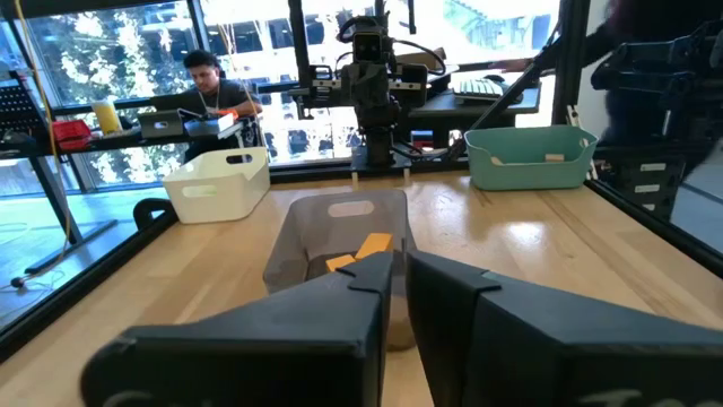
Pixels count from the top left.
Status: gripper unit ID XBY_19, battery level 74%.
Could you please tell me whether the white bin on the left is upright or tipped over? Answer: The white bin is standing upright.
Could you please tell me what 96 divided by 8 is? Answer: It is 12.
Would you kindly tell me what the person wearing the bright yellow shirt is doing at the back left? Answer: The person at the back left is actually wearing a dark shirt, and appears to be sitting at a table.
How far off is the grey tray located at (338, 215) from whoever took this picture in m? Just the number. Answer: 0.47
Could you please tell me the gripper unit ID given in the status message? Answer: XBY_19
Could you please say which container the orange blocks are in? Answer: The orange blocks are in the translucent grey bin in the middle of the wooden table.
